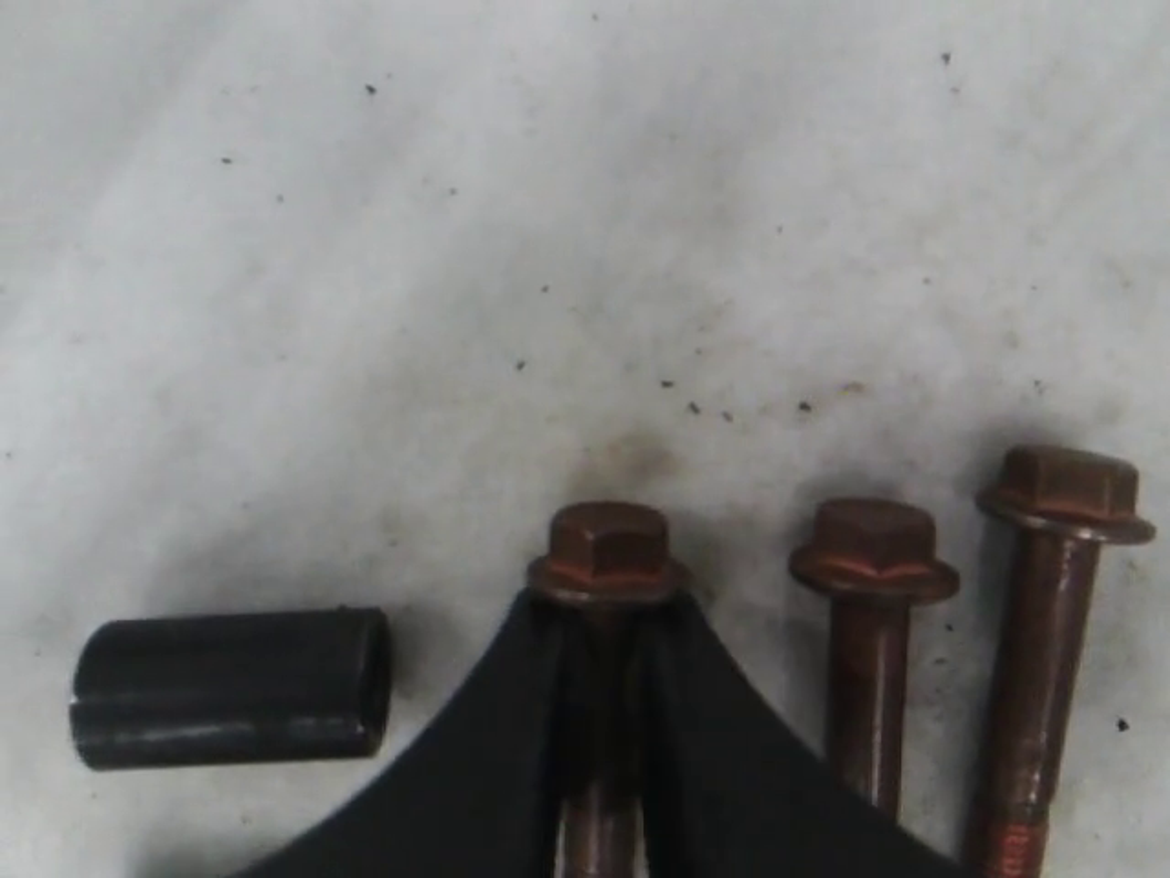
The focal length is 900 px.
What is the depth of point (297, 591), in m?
0.120
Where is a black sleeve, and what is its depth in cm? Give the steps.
Location: (227, 686)
Opposite edges: (227, 615), (235, 763)
Size in pixels = √((235 - 227)² + (763 - 615)²) = 148 px
Physical size ≈ 1.7 cm
Distance from the camera = focal length · physical size / size in pixels = 900 · 1.7 / 148 = 10.3 cm
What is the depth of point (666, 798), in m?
0.089
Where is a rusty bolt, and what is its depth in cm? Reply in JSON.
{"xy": [611, 547], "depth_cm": 10.5}
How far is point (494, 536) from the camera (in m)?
0.121
